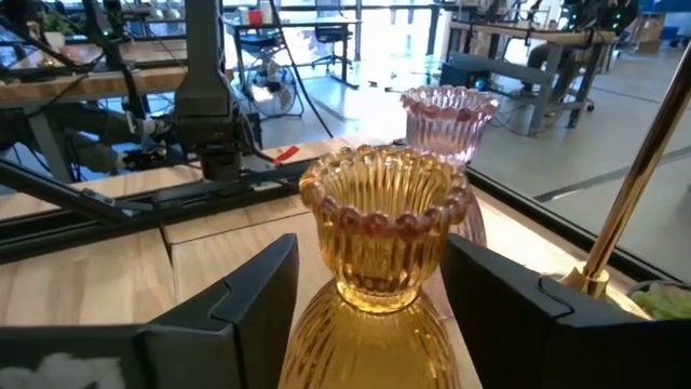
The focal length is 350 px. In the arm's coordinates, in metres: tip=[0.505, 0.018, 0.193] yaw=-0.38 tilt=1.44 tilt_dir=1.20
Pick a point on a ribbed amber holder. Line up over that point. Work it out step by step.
Ribbed amber holder: at (384, 196)
Where the gripper would land: below the picture
Error right in the picture ≈ 0.003 m
Error up in the picture ≈ 0.008 m
Picture right, in the arm's axes = (cos(yaw), sin(yaw)) = (cos(-0.38), sin(-0.38)) = (0.929, -0.371)
Picture up, in the arm's axes = (-sin(yaw), cos(yaw)) = (0.371, 0.929)
Move = error right · picture right + error up · picture up = 0.003 · (0.929, -0.371) + 0.008 · (0.371, 0.929) = (0.006, 0.006) m
New position = tip + move = (0.505, 0.018) + (0.006, 0.006) = (0.511, 0.024) m
Distance to move = √(0.006² + 0.006²) = 0.008 m
Already lined up (within 0.02 m)? 0.008 < 0.02, so yes
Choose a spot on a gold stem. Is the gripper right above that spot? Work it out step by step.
Gold stem: at (673, 107)
Where the gripper would land: below the picture
Error right in the picture ≈ 0.093 m
Error up in the picture ≈ 0.019 m
Picture right, in the arm's axes = (cos(yaw), sin(yaw)) = (cos(-0.38), sin(-0.38)) = (0.929, -0.371)
Picture up, in the arm's axes = (-sin(yaw), cos(yaw)) = (0.371, 0.929)
Move = error right · picture right + error up · picture up = 0.093 · (0.929, -0.371) + 0.019 · (0.371, 0.929) = (0.093, -0.017) m
New position = tip + move = (0.505, 0.018) + (0.093, -0.017) = (0.598, 0.001) m
Distance to move = √(0.093² + (-0.017)²) = 0.095 m
Lined up (within 0.02 m)? 0.095 ≥ 0.02, so no
